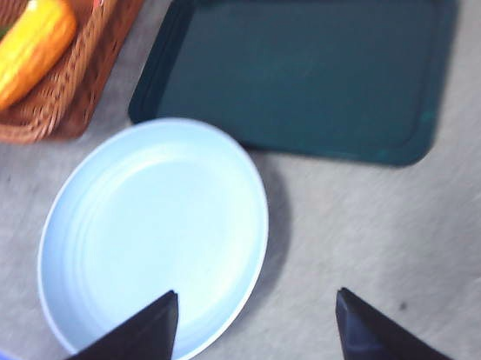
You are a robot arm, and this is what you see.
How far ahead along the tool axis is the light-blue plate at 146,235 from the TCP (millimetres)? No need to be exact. 193 mm.
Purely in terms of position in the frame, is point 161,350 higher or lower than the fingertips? Lower.
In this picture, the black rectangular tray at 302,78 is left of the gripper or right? Right.
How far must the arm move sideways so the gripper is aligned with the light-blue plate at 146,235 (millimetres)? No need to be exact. 92 mm to the left.
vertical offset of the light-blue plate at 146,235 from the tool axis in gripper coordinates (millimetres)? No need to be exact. 68 mm down.
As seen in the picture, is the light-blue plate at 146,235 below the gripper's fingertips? No.
